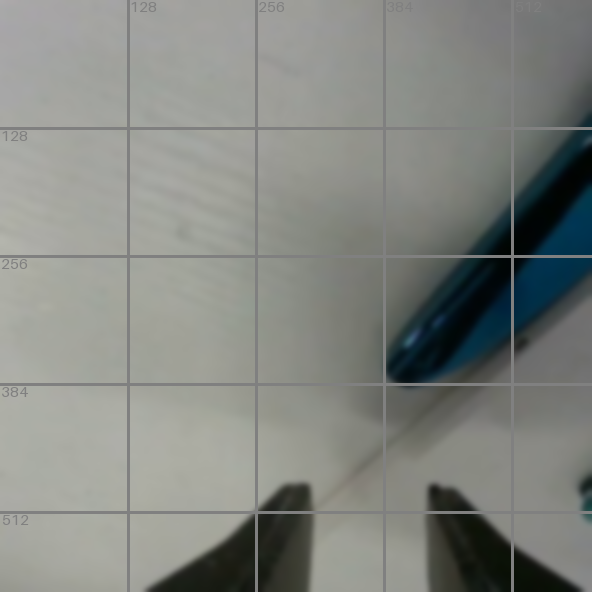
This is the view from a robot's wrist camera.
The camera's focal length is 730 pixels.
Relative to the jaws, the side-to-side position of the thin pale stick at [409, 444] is 0.4 inches to the right.
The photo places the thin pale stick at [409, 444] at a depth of 6.6 inches.
